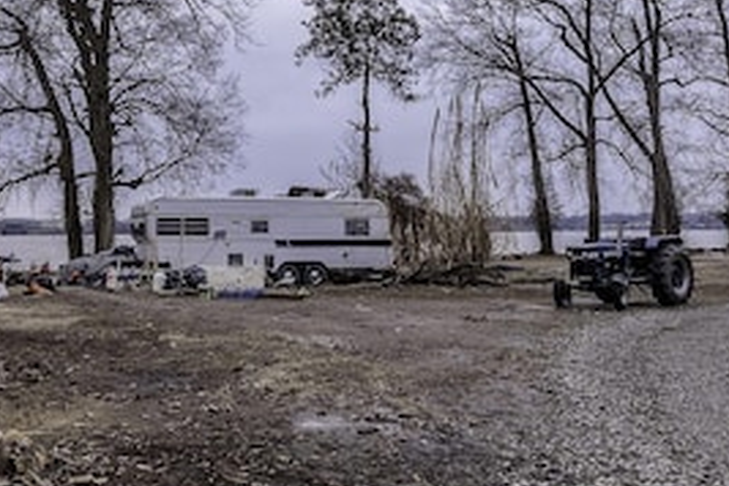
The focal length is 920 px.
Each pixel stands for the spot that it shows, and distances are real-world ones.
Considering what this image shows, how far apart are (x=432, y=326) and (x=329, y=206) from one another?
33.7 feet

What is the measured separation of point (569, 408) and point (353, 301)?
10.5m

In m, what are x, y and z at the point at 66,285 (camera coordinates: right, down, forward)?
(-7.39, 1.03, 22.41)

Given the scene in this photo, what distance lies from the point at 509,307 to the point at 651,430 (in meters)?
10.4

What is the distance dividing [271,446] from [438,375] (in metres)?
3.48

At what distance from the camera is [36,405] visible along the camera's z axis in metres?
6.60

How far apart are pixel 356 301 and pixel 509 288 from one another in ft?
17.6

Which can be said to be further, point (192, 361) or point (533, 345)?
point (533, 345)

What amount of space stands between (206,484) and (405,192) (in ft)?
66.8

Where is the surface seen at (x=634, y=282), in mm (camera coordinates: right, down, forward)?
(5126, 725, 18292)

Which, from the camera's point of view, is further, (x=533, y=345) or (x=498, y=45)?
(x=498, y=45)

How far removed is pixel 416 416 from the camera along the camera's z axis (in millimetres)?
6816

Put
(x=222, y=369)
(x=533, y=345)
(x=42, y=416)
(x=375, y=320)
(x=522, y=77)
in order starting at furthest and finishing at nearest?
(x=522, y=77)
(x=375, y=320)
(x=533, y=345)
(x=222, y=369)
(x=42, y=416)

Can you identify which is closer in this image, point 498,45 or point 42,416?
point 42,416

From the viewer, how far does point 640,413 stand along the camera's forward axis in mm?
7523

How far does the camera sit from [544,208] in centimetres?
4340

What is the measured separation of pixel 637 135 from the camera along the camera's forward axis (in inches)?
1647

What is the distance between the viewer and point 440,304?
696 inches

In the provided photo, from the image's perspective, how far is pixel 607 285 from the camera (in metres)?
17.3

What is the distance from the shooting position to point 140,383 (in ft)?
25.5

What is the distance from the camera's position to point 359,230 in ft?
77.2

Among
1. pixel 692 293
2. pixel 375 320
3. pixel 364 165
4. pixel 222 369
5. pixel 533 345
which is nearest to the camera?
pixel 222 369

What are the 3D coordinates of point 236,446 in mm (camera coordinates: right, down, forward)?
(-786, 1218, 5597)
